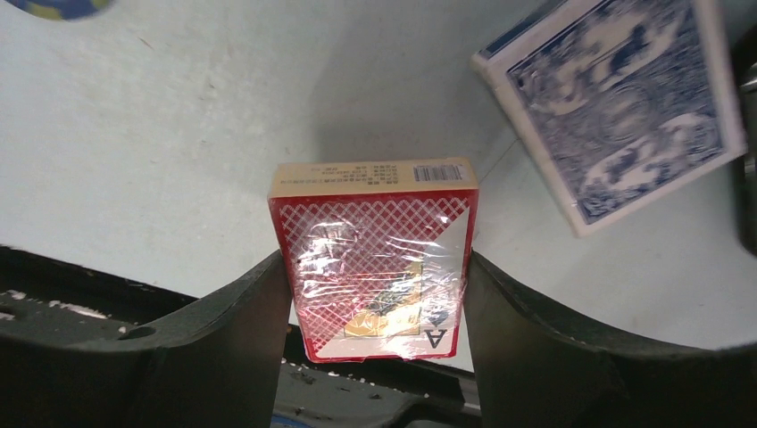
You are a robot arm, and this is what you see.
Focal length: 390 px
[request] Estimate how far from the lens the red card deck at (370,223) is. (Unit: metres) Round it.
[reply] About 0.12 metres
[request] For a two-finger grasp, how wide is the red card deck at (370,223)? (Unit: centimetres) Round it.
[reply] About 6 centimetres
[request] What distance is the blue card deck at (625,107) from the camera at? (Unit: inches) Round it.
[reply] About 5 inches
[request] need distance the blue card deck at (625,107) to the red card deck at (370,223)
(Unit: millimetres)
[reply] About 95 millimetres
